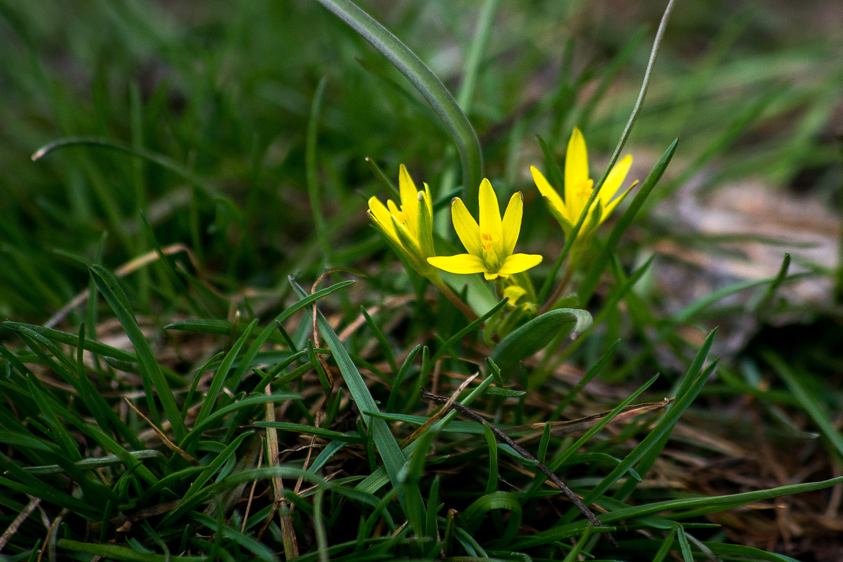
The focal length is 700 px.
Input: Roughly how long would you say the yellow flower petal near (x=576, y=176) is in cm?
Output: 1.9 cm
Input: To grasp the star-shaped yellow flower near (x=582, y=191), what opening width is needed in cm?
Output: 2.4 cm
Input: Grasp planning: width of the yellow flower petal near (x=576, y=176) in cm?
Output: 0.5 cm
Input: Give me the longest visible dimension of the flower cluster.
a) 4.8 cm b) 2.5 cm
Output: a
